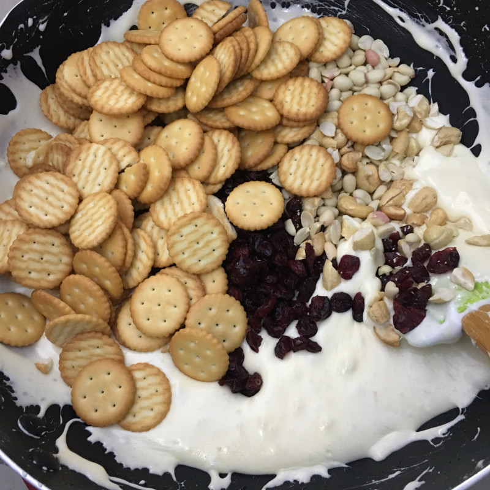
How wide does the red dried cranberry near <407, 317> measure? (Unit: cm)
1.8 centimeters
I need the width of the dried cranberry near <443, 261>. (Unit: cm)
1.4 centimeters
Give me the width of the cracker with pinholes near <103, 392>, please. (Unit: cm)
3.8 centimeters
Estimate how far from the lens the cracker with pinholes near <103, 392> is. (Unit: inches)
17.2 inches
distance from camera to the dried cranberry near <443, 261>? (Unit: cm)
44.0 centimeters
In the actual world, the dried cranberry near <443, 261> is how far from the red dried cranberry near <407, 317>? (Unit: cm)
4.3 centimeters
